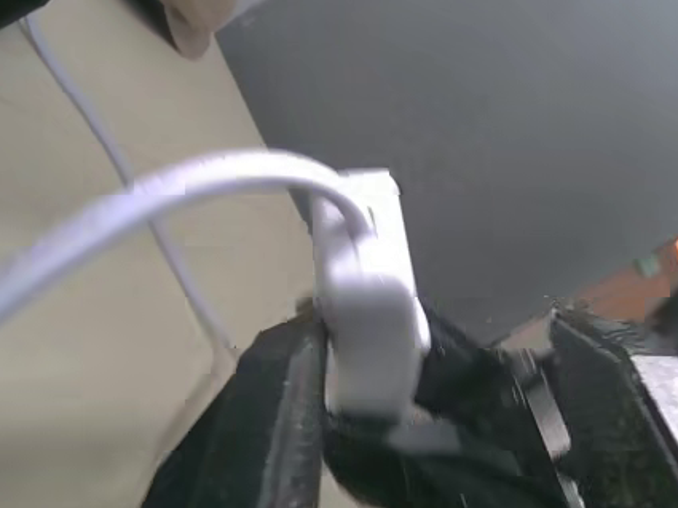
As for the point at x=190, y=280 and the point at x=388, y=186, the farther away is the point at x=190, y=280.
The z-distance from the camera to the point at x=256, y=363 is 0.083 m.
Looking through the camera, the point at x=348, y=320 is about 0.098 m away.
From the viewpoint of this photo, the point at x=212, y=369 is 0.354 m away.
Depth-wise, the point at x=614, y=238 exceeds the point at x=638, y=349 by 0.838 m.
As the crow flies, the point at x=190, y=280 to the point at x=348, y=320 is 0.307 m.
